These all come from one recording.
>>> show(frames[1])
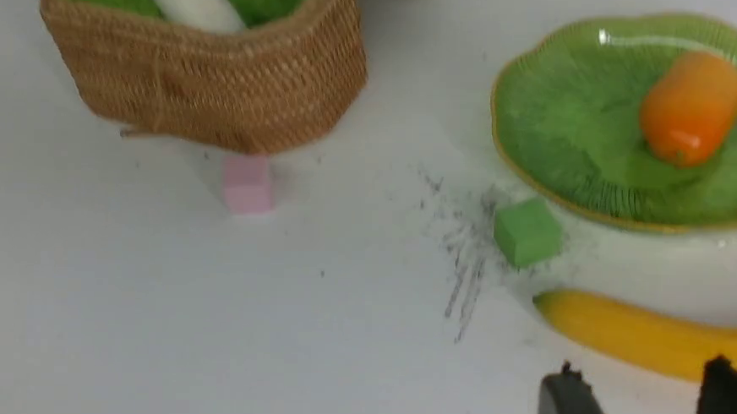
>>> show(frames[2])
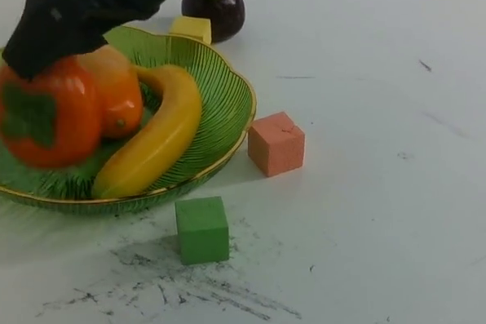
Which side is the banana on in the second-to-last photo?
right
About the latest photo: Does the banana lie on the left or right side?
left
